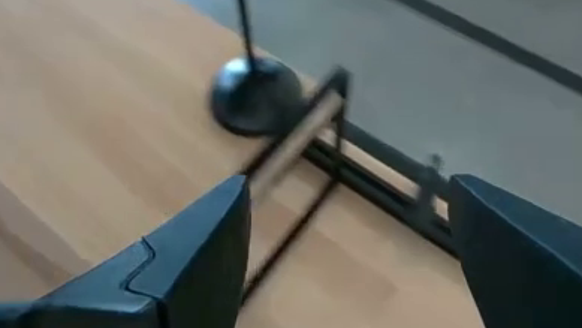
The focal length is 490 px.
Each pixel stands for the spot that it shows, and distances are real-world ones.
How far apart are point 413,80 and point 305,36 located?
0.396 metres

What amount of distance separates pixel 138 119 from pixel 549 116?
144.5 centimetres

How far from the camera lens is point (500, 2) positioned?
1.704 m

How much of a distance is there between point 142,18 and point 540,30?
162.5cm

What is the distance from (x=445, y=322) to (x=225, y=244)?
38.9 cm

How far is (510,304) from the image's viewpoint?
0.273ft

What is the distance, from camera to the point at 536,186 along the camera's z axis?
53.63 inches

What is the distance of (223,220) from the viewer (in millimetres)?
84

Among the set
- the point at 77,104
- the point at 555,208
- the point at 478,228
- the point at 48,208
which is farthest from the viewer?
the point at 555,208

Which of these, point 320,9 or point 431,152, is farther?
point 320,9

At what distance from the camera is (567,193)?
1347 millimetres

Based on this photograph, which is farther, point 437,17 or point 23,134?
point 437,17

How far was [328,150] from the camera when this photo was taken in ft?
1.598

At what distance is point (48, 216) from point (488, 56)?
156.0 centimetres

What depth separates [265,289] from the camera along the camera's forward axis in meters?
0.445

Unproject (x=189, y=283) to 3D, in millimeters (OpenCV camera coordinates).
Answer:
(-14, 16, 68)

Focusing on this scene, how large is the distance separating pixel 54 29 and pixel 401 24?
144.4 cm

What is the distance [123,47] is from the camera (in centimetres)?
39.0

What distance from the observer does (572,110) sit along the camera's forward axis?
1.478m

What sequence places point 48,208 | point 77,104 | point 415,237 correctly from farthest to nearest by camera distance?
point 415,237 → point 77,104 → point 48,208

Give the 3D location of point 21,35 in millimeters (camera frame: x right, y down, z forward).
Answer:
(-219, -105, 398)

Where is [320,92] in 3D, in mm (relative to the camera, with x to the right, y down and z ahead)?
(21, -50, 333)

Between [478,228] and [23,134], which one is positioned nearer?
[478,228]
